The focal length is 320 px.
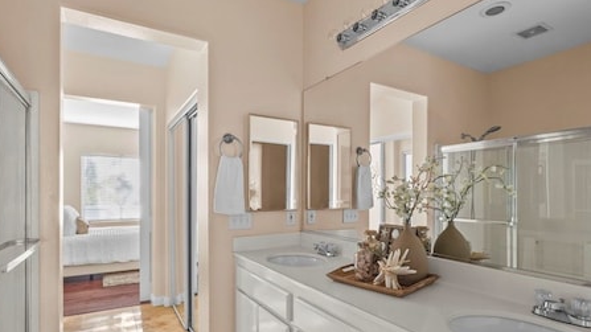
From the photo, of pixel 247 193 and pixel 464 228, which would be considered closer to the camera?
pixel 464 228

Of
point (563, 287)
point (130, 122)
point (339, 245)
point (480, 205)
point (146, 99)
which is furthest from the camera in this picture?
point (130, 122)

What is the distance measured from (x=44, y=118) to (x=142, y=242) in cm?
227

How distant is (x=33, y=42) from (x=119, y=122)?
4162mm

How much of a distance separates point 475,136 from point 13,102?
2.03 m

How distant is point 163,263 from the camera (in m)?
3.54

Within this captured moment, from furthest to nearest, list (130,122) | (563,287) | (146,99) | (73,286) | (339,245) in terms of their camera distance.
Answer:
(130,122) → (73,286) → (146,99) → (339,245) → (563,287)

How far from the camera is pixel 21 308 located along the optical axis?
5.02 ft

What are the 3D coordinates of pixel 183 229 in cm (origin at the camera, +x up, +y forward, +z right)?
(-65, 321, -113)

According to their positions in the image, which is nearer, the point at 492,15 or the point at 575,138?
the point at 575,138

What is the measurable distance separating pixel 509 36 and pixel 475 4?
0.20m

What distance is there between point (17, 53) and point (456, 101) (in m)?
2.15

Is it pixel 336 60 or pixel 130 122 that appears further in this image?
pixel 130 122

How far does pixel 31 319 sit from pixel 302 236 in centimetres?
162

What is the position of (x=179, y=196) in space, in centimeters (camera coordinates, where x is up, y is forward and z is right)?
(-34, 346, -125)

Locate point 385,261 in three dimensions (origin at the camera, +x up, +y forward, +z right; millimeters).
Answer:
(-416, 1347, 389)

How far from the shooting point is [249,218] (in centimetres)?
221

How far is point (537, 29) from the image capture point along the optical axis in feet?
4.03

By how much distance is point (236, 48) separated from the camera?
228cm

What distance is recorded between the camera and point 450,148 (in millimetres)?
1423

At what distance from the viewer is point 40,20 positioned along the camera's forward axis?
1.76 metres

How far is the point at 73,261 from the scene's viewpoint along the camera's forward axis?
440 centimetres

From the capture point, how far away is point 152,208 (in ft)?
11.8
